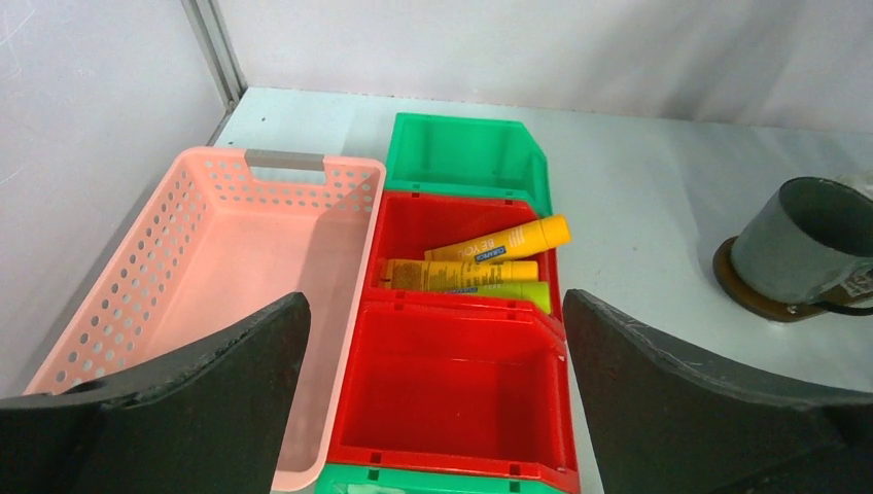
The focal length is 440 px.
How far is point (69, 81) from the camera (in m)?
0.41
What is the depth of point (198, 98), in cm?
60.4
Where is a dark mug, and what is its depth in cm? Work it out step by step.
Pixel: (801, 247)
Endpoints: (801, 177), (801, 303)
Apparent size = 303 - 177 = 126 px
Physical size ≈ 11.4 cm
Distance from the camera = focal length * physical size / apparent size = 440 * 11.4 / 126 = 39.8 cm
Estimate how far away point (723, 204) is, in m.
0.54
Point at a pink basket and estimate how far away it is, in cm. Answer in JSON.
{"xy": [241, 239], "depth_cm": 47.8}
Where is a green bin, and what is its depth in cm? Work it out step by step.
Pixel: (456, 156)
Endpoints: (390, 144), (546, 172)
Apparent size = sqrt((546 - 390)^2 + (172 - 144)^2) = 158 px
Physical size ≈ 17.9 cm
Distance from the camera = focal length * physical size / apparent size = 440 * 17.9 / 158 = 49.8 cm
